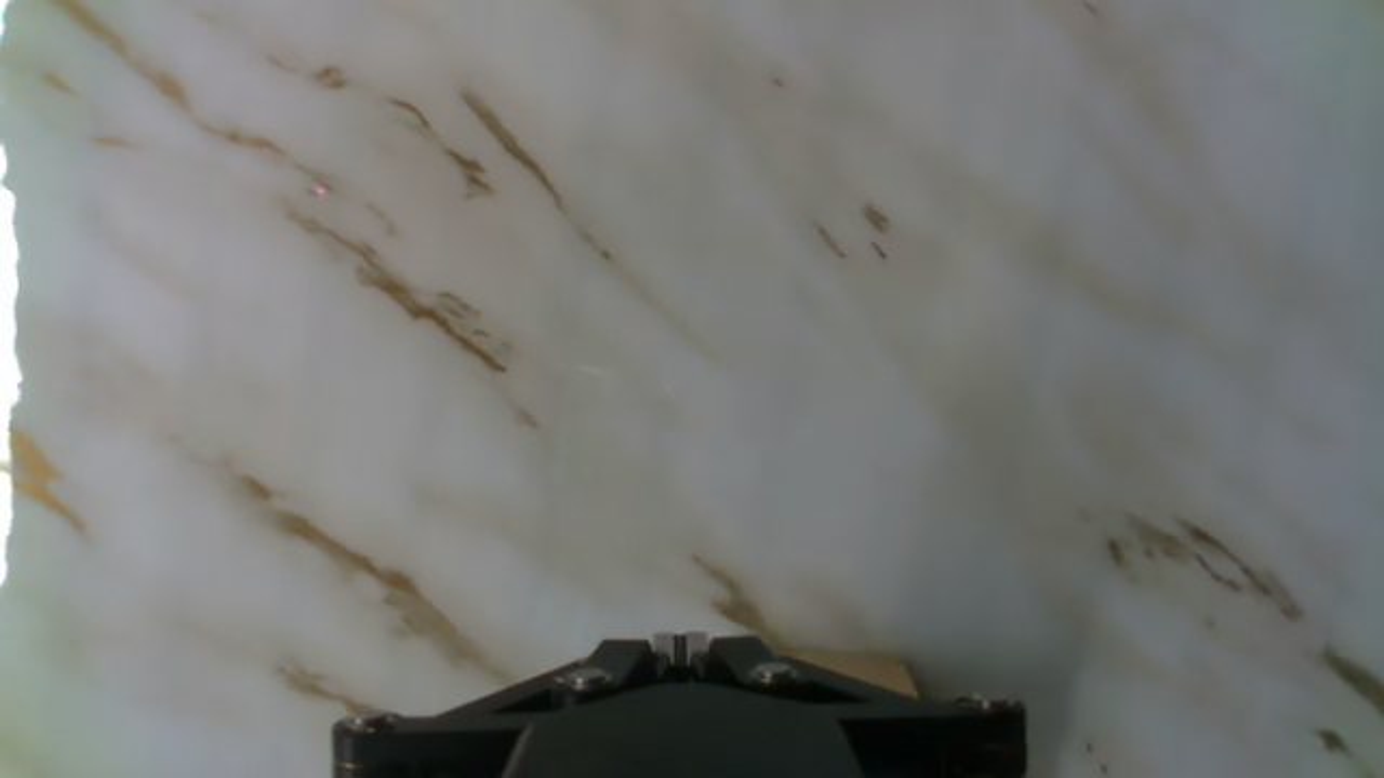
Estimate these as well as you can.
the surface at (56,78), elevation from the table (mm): 0
